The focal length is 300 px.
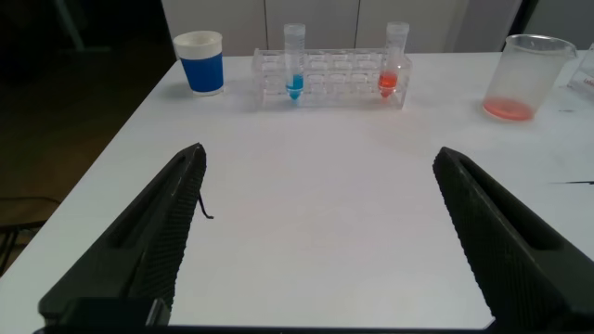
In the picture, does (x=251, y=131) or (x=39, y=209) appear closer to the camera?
(x=251, y=131)

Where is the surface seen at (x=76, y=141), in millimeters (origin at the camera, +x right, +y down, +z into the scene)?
(-1299, -148, 1800)

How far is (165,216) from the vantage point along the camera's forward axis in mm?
83

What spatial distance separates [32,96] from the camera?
88.25 inches

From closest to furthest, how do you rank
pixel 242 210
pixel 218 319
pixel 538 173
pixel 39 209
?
pixel 218 319
pixel 242 210
pixel 538 173
pixel 39 209

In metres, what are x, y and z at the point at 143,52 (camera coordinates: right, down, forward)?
(-1.431, -1.099, 2.885)

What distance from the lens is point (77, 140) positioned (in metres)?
1.809

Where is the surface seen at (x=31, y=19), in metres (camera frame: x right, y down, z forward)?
(-2.347, -1.317, 2.685)

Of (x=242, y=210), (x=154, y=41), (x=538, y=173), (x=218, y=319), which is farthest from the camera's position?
(x=154, y=41)

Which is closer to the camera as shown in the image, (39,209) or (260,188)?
(260,188)

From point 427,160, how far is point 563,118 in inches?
10.12

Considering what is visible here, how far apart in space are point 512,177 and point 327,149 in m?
0.224

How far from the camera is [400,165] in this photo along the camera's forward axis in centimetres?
37.5

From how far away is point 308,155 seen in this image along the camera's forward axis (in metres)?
0.393

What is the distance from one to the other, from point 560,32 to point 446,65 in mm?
1372

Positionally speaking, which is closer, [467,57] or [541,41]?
[541,41]

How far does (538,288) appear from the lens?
0.210 ft

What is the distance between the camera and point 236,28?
4.189 ft

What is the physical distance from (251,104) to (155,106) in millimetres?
160

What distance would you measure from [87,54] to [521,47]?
11.503ft

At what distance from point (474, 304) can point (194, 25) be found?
1322 mm

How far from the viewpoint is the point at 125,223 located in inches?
3.10

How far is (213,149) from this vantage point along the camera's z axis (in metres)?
0.406
